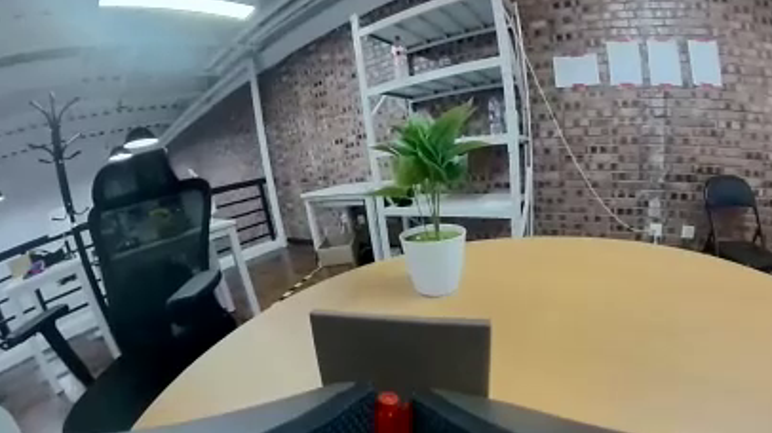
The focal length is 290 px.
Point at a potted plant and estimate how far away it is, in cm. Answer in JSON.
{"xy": [428, 150], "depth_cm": 39.5}
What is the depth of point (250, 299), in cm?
169.0
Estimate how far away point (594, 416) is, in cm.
19.7
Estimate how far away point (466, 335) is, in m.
0.106
